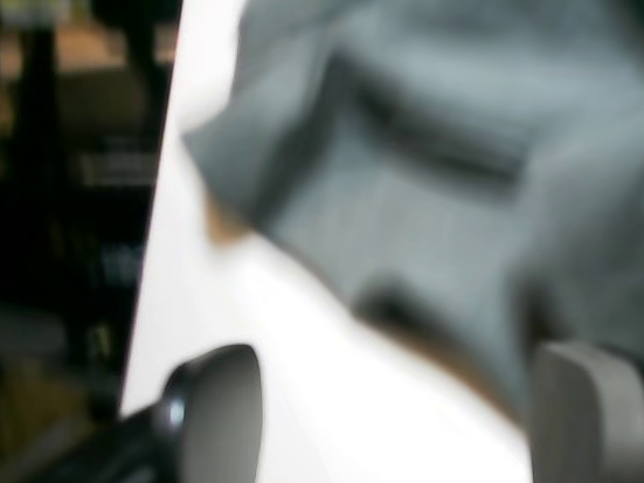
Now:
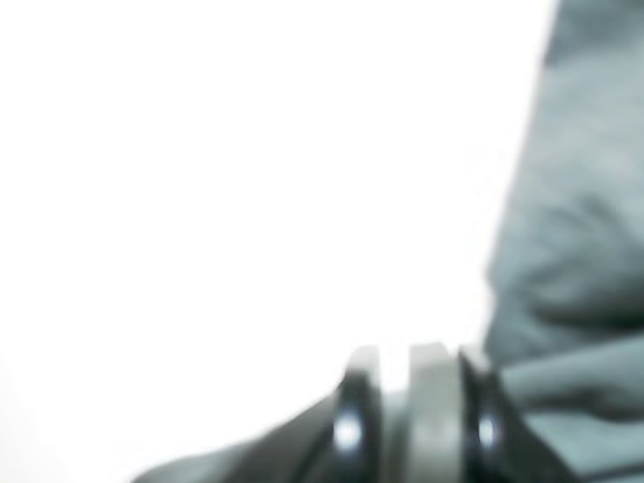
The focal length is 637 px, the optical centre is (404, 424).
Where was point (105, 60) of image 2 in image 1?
out of view
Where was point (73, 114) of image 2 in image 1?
out of view
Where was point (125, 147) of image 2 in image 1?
out of view
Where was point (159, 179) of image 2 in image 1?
out of view
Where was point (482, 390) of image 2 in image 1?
on the gripper
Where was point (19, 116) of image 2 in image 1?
out of view
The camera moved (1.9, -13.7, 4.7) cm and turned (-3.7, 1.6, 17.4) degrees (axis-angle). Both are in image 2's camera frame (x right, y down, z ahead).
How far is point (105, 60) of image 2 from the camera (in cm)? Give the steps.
In image 1: out of view, so can't triangulate
Depth by eye ≈ 18.9 cm
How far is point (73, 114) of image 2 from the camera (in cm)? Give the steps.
In image 1: out of view, so can't triangulate
Depth by eye ≈ 19.7 cm
